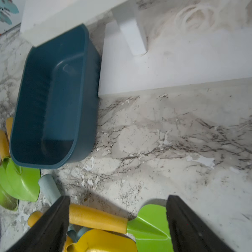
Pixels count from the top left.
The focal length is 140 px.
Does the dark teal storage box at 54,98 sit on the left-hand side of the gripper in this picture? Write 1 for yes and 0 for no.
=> 1
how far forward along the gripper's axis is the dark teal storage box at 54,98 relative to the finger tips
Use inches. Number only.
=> 10.3
